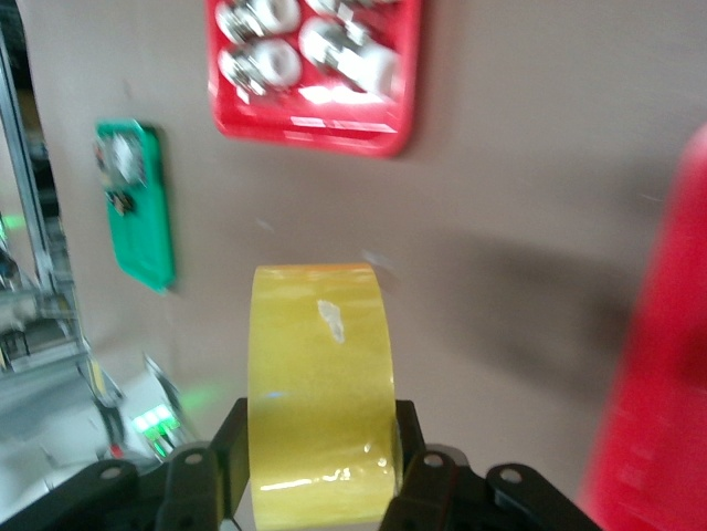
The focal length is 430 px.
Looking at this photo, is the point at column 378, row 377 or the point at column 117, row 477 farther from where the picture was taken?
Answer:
the point at column 378, row 377
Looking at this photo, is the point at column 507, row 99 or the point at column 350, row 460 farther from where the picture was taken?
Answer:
the point at column 507, row 99
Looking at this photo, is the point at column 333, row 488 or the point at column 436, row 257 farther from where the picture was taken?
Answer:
the point at column 436, row 257
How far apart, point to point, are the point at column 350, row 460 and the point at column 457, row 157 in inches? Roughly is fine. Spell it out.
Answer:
twelve inches
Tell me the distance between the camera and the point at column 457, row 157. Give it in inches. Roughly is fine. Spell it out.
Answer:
fifteen inches
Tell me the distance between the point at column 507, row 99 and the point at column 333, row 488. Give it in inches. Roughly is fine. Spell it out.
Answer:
twelve inches
